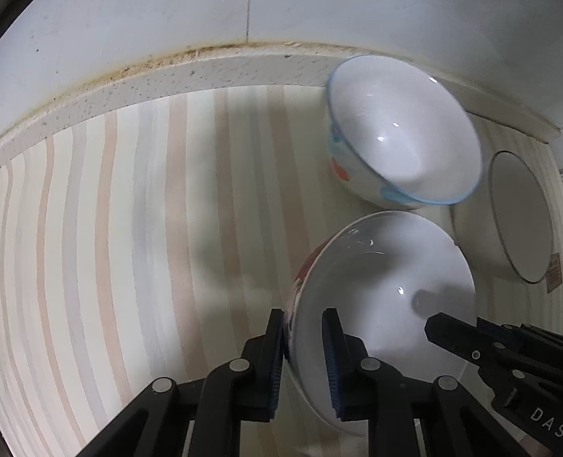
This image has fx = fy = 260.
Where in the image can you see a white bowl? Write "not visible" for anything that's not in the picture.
(387,266)

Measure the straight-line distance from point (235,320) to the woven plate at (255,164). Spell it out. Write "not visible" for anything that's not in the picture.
not visible

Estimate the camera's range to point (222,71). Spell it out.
Two hundred one millimetres

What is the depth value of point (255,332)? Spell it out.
One hundred sixty-one millimetres

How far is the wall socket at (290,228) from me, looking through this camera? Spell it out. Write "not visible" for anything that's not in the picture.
not visible

